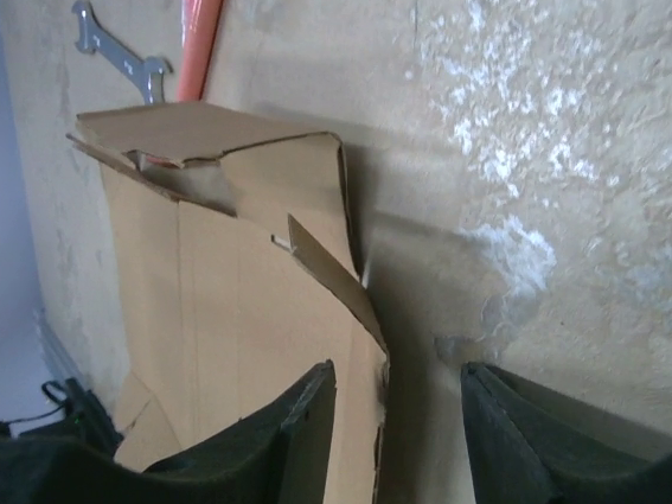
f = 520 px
<question>Range to the spot at (456, 172)? A rough figure will do. Write numbers in words.</question>
<answer>One hundred forty-three millimetres.</answer>
<question>With the spot at (277, 362) as zero, what's the depth of the spot at (212, 410)? A rough figure will do. Write numbers in words.</question>
<answer>Seventy-five millimetres.</answer>
<question>Of the spot at (45, 320) and the spot at (626, 218), which sits deeper in the scene?</question>
<answer>The spot at (45, 320).</answer>
<question>distance from the spot at (20, 13) to the spot at (456, 172)? A rough figure will do. Write numbers in words.</question>
<answer>Five hundred ninety-six millimetres.</answer>
<question>distance from the spot at (626, 218) to the spot at (45, 320)? A rough figure will do. Write numbers in words.</question>
<answer>Eight hundred forty-four millimetres.</answer>
<question>how far away is the spot at (20, 13) from the camera in this shot
A rough figure will do. Write numbers in words.</question>
<answer>Five hundred seventy-three millimetres.</answer>
<question>How far off is the spot at (437, 351) from whoever took this picture? A rough figure will do. Write numbers in words.</question>
<answer>One hundred sixty millimetres.</answer>
